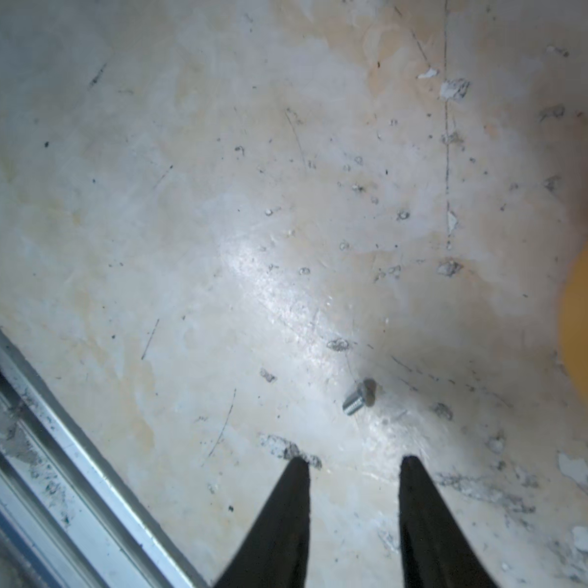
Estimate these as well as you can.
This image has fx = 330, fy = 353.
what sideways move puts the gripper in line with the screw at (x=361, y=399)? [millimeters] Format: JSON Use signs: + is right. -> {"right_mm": 9}
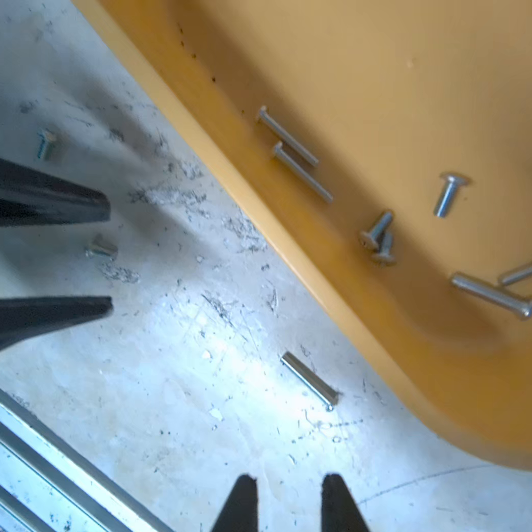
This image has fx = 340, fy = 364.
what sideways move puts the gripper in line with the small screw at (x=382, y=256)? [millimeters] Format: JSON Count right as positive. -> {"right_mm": 45}
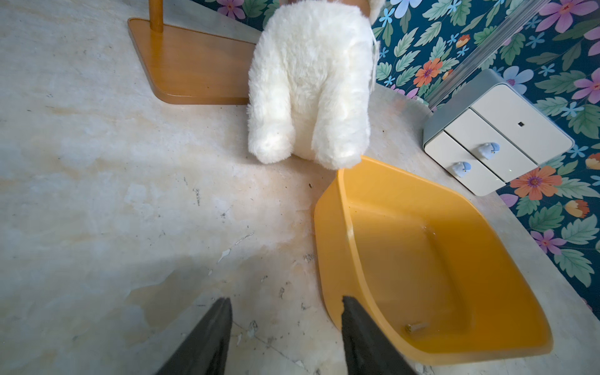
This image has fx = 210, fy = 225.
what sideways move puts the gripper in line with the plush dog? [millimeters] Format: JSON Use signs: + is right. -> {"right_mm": 17}
